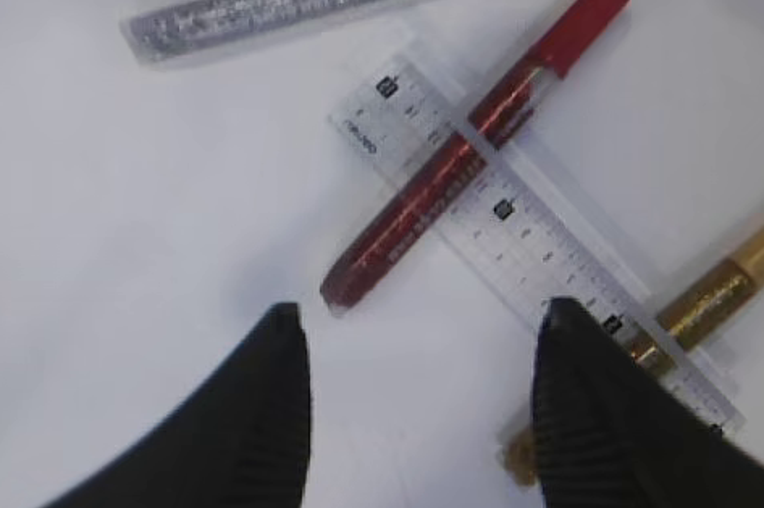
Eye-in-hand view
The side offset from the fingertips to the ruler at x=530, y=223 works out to 3.6 centimeters right.
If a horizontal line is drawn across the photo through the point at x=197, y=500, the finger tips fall above it.
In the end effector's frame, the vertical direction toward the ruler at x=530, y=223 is down.
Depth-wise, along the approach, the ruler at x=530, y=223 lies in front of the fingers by 11.7 centimeters.
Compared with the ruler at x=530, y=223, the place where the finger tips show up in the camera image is lower.
